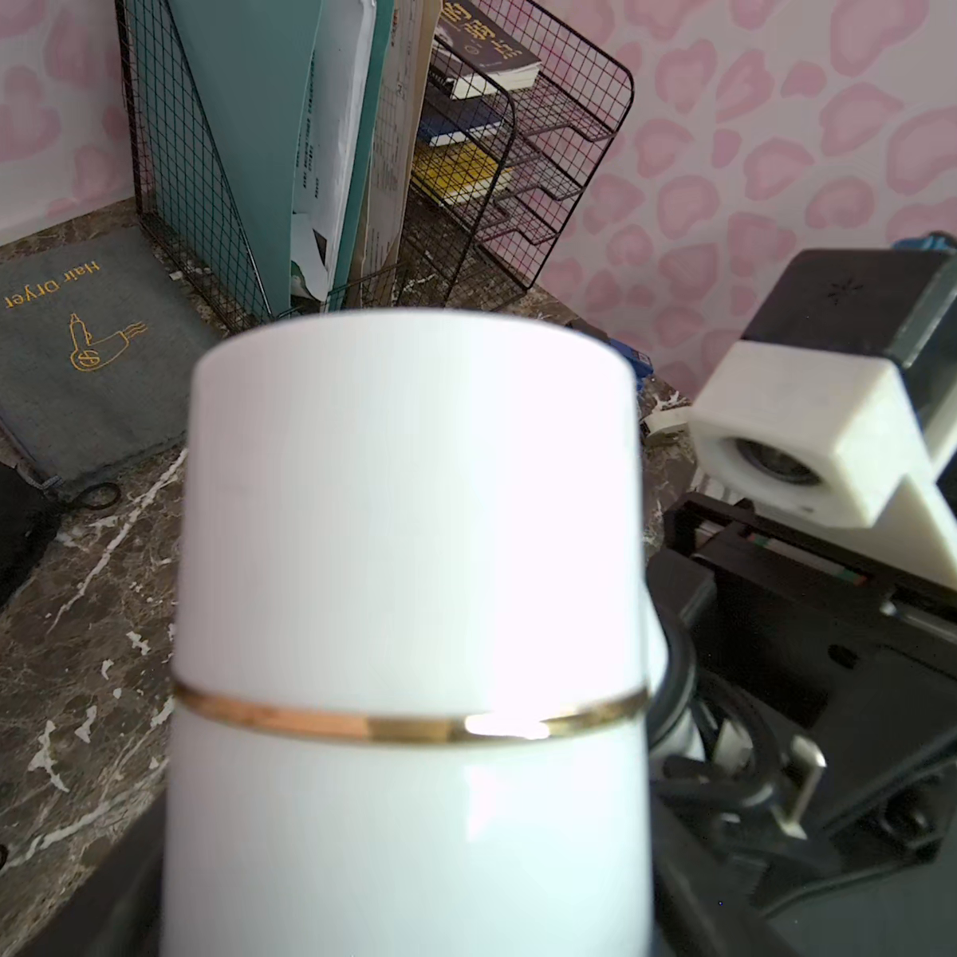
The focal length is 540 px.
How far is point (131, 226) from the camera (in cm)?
57.1
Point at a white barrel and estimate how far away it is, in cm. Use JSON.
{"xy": [411, 749], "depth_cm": 5.5}
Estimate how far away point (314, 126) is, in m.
0.406
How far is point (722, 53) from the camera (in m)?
0.600
